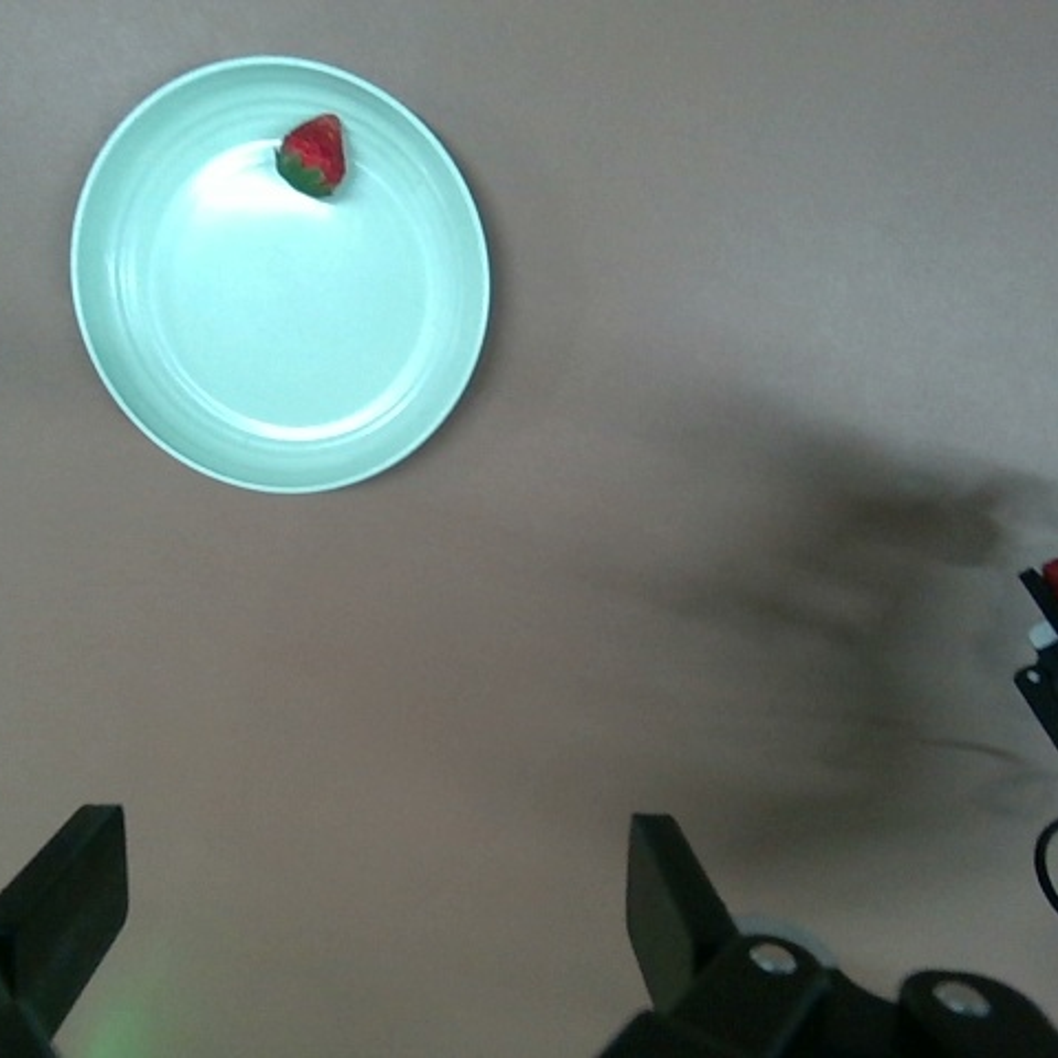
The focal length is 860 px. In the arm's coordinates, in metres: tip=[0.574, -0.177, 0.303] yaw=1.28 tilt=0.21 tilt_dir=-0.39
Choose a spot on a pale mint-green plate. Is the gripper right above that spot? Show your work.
Pale mint-green plate: at (285, 336)
Going straight down, the gripper lands at: (424, 485)
Offset right in the image ≈ -0.068 m
Offset up in the image ≈ 0.080 m
Image right, in the arm's axes = (cos(yaw), sin(yaw)) = (cos(1.28), sin(1.28)) = (0.287, 0.958)
Image up, in the arm's axes = (-sin(yaw), cos(yaw)) = (-0.958, 0.287)
Move = offset right × image right + offset up × image up = -0.068 × (0.287, 0.958) + 0.080 × (-0.958, 0.287) = (-0.096, -0.042) m
Target = tip + move = (0.574, -0.177) + (-0.096, -0.042) = (0.478, -0.219) m
Distance to move = √((-0.096)² + (-0.042)²) = 0.105 m
Lined up (within 0.02 m)? 0.105 ≥ 0.02, so no
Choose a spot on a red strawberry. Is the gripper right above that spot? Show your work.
Red strawberry: at (309, 155)
Going straight down, the gripper lands at: (424, 485)
Offset right in the image ≈ -0.047 m
Offset up in the image ≈ 0.160 m
Image right, in the arm's axes = (cos(yaw), sin(yaw)) = (cos(1.28), sin(1.28)) = (0.287, 0.958)
Image up, in the arm's axes = (-sin(yaw), cos(yaw)) = (-0.958, 0.287)
Move = offset right × image right + offset up × image up = -0.047 × (0.287, 0.958) + 0.160 × (-0.958, 0.287) = (-0.167, 0.001) m
Target = tip + move = (0.574, -0.177) + (-0.167, 0.001) = (0.407, -0.176) m
Distance to move = √((-0.167)² + 0.001²) = 0.167 m
Lined up (within 0.02 m)? 0.167 ≥ 0.02, so no
